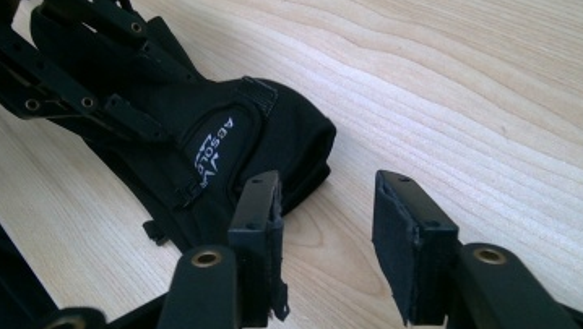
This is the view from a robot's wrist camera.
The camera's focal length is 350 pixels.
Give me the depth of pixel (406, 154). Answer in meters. About 0.185 m.
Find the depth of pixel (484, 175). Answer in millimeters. About 172 mm.
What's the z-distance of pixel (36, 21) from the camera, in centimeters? About 20.2 cm.
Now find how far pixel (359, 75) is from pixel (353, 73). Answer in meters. About 0.004 m.
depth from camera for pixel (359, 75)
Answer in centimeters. About 21.2 cm.
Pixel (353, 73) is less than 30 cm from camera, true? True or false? True.
